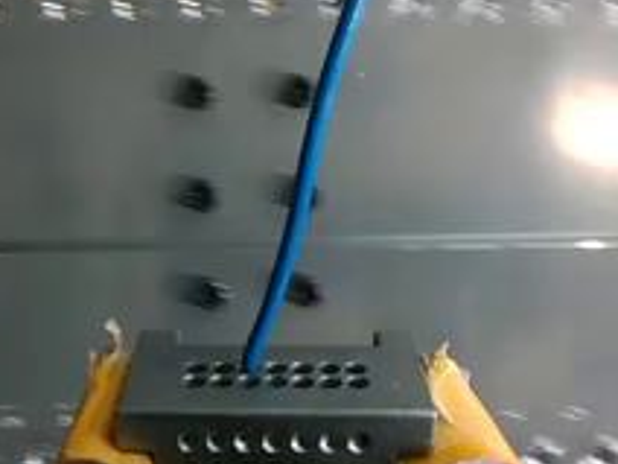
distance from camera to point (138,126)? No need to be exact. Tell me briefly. Maybe 0.26m.
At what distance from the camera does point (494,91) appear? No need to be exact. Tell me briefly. 0.26m from the camera.
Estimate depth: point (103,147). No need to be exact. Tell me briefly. Depth: 0.26m.
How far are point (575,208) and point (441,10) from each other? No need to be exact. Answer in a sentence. That's roughly 0.07m.
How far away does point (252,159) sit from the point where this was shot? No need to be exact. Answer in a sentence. I'd say 0.26m.
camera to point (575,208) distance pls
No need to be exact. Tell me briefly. 0.27m or so.
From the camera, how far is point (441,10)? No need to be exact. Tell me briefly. 0.26m from the camera.
